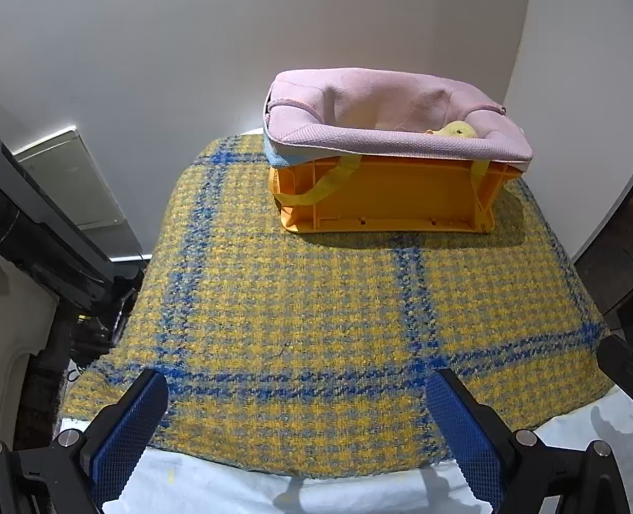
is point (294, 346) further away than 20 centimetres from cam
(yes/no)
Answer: Yes.
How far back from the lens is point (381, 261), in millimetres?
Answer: 354 millimetres.
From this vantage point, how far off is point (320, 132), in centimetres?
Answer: 28.2 centimetres.
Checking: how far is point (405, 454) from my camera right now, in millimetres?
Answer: 229 millimetres.
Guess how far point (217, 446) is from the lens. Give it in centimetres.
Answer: 23.3 centimetres.
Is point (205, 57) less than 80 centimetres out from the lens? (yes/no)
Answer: Yes.
